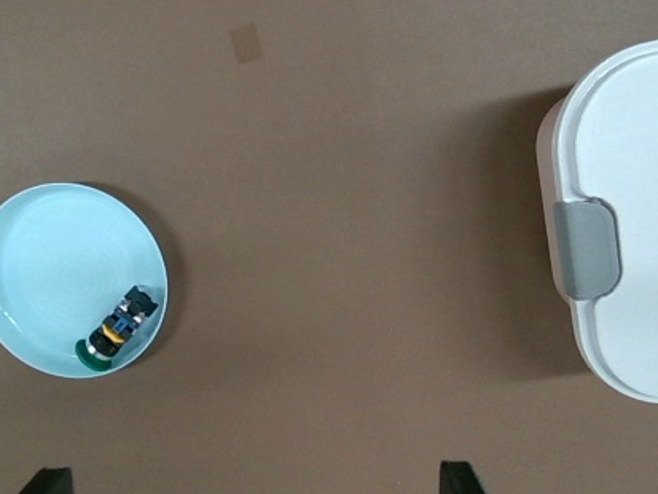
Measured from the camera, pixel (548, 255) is 55.5 cm away.
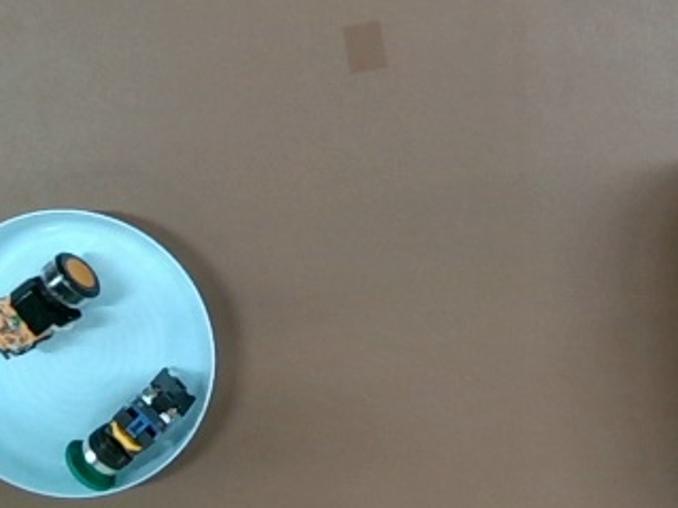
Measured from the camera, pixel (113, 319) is 54.8 cm away.
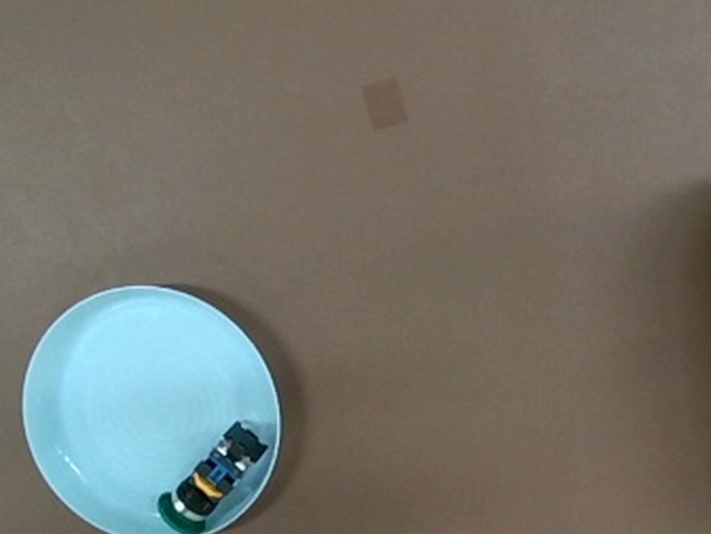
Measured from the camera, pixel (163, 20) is 57.9 cm away.
